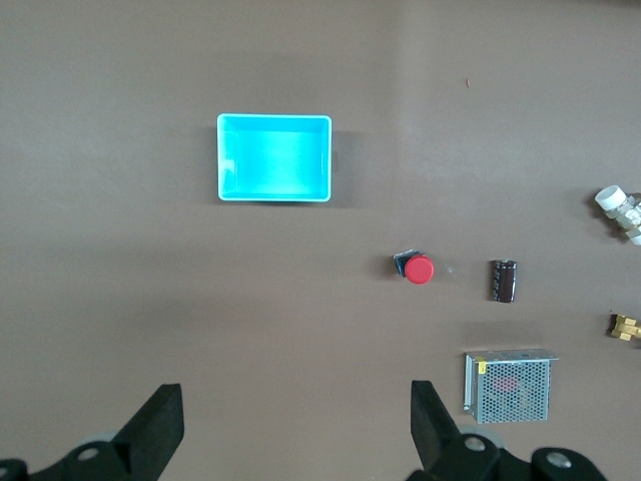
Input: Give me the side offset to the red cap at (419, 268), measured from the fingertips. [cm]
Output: 13.5 cm to the right
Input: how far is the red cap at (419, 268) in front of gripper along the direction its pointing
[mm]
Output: 347 mm
